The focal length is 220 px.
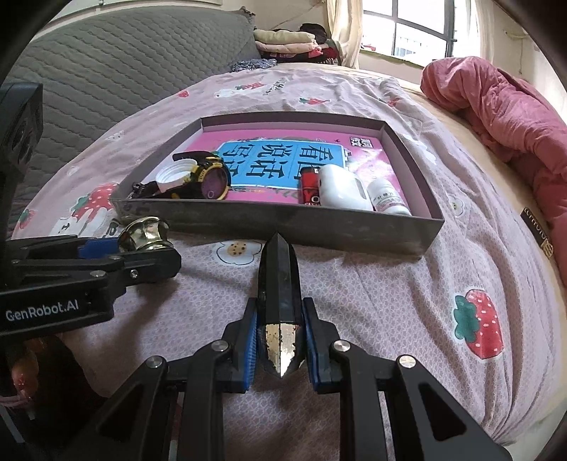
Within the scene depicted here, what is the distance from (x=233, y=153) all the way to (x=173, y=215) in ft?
0.44

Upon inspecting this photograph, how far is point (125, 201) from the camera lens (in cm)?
16.2

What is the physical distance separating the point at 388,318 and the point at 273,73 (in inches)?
36.73

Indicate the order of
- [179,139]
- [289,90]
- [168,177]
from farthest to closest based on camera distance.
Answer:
[289,90] → [179,139] → [168,177]

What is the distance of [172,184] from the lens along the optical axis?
195 millimetres

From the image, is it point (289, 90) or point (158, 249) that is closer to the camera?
point (158, 249)

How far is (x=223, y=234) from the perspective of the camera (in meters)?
0.17

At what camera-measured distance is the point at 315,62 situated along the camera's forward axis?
4.331 ft

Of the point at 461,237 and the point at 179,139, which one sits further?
the point at 179,139

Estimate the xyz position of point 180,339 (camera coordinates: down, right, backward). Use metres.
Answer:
(0.060, -0.067, -0.123)

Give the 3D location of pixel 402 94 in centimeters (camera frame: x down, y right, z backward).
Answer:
(-44.6, 35.0, -44.1)

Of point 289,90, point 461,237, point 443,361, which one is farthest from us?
point 289,90

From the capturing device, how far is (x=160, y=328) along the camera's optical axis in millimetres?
127

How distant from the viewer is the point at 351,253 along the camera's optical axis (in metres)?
0.16

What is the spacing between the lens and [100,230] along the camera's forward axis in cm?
18.2

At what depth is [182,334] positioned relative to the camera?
125mm

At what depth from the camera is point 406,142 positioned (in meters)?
0.26

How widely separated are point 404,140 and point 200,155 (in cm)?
29.2

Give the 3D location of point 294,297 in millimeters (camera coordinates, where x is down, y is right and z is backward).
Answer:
(25, 6, -108)

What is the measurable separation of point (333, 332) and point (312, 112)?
307mm

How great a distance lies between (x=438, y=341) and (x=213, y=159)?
0.22m

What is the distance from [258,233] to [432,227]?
5.16 inches

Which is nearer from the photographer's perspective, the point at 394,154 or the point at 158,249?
the point at 158,249
